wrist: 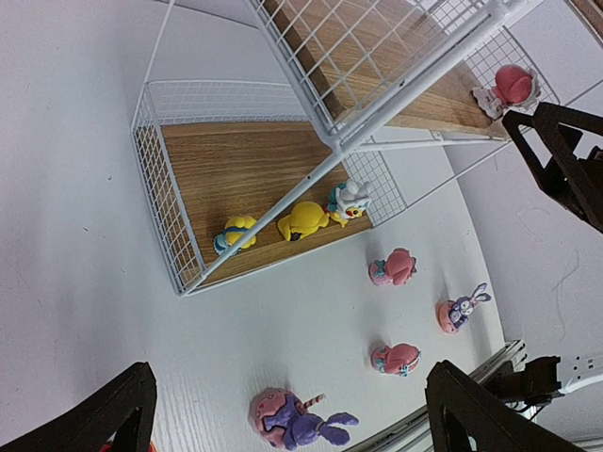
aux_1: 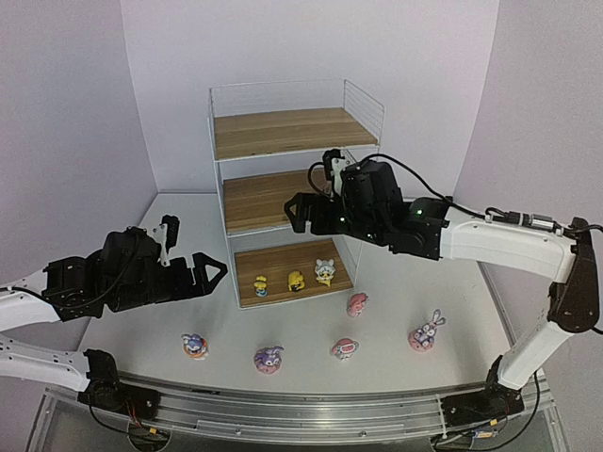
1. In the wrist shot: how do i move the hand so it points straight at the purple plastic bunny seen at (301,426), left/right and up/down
right: 9 mm; down: 193 mm
